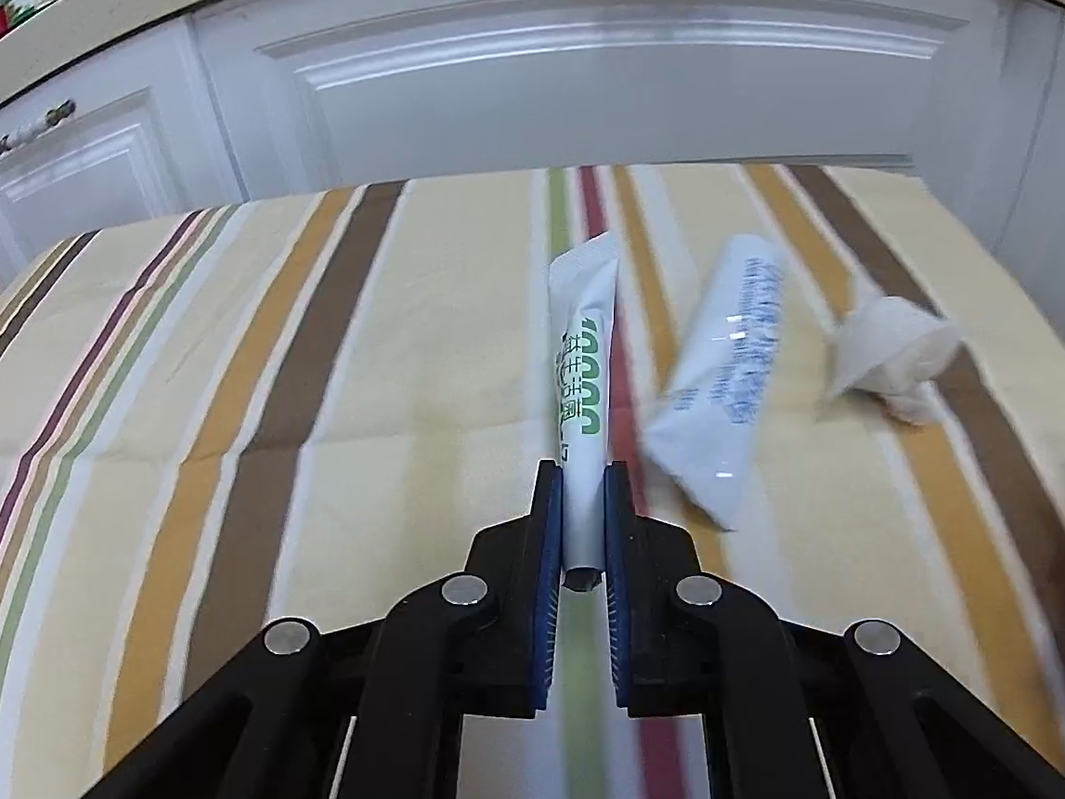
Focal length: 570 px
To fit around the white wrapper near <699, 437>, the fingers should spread 3.3 cm.
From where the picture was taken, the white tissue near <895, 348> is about 18.2 cm away.
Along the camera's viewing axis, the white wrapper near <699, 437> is 16.9 cm out.
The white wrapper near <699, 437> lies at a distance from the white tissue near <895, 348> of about 8.1 cm.
